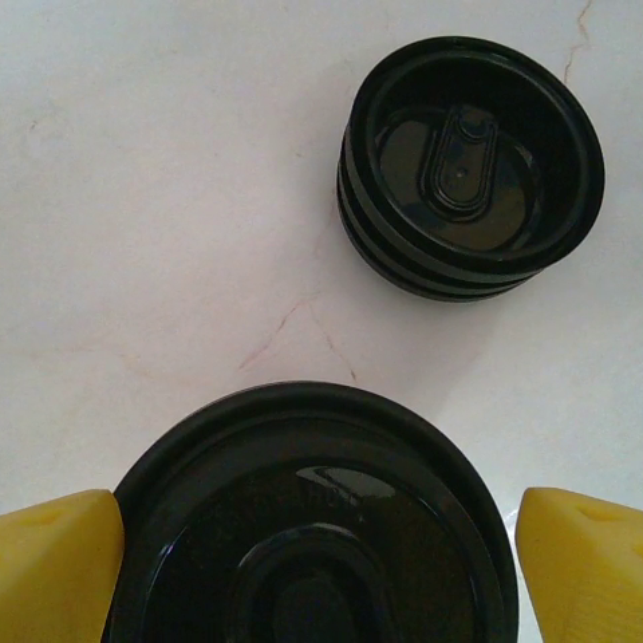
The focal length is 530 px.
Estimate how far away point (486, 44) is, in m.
0.186
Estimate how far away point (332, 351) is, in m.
0.209
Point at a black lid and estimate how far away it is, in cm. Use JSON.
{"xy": [472, 177], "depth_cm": 19.1}
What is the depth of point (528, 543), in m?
0.091
